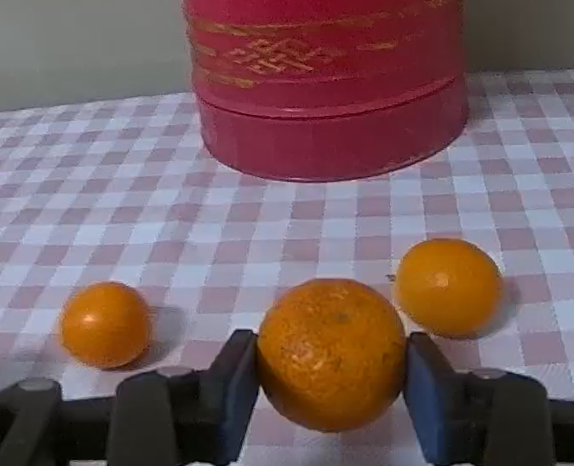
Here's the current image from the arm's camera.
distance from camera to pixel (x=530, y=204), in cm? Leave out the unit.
26.8
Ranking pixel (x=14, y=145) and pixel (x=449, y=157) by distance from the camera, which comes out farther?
pixel (x=14, y=145)
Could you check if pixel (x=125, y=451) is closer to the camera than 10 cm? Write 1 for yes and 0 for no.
1
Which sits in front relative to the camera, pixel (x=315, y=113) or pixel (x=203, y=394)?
pixel (x=203, y=394)
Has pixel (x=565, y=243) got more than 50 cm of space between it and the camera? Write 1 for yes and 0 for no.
0
